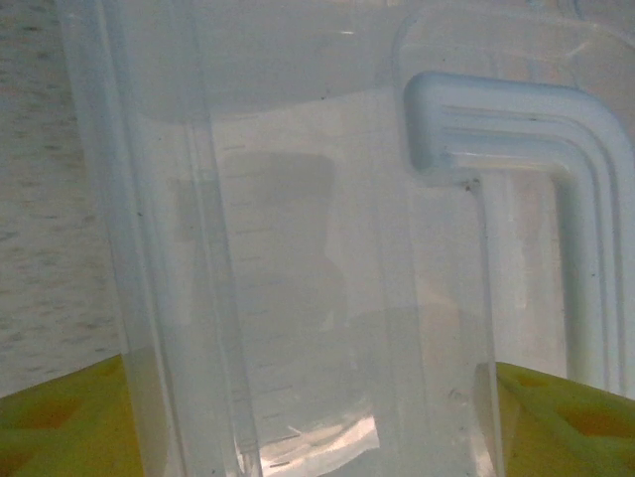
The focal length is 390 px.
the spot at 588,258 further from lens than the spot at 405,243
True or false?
True
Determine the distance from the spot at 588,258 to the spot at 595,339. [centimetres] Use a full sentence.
The distance of the spot at 588,258 from the spot at 595,339 is about 6.2 cm.
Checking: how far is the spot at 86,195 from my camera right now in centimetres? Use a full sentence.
From the look of it, the spot at 86,195 is 17.5 cm from the camera.
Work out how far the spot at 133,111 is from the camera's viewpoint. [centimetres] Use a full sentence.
The spot at 133,111 has a depth from the camera of 17.7 cm.
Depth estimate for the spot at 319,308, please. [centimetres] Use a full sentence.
Looking through the camera, the spot at 319,308 is about 21.4 cm away.
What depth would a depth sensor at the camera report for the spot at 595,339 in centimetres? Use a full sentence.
From the viewpoint of this photo, the spot at 595,339 is 28.7 cm away.
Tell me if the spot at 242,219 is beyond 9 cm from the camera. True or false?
True
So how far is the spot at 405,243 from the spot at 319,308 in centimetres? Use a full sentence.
Between the spot at 405,243 and the spot at 319,308, the distance is 6.3 cm.
